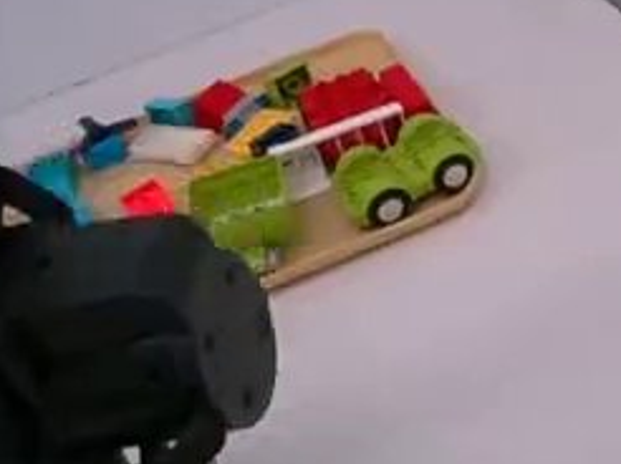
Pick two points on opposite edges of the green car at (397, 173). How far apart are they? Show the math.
Actual size ≈ 9.2 cm
Endpoints: (343, 200), (470, 137)
Size in the image = √((470 - 343)² + (200 - 137)²) = 142 px
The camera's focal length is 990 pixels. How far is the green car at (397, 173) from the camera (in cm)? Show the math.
Depth = focal length × actual size / size in the image = 990 × 9.2 / 142 = 64.1 cm
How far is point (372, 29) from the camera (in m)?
0.875
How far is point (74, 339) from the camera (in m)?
0.282
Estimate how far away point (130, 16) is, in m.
0.905
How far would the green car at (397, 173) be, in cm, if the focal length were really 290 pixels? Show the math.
Depth = focal length × actual size / size in the image = 290 × 9.2 / 142 = 18.8 cm
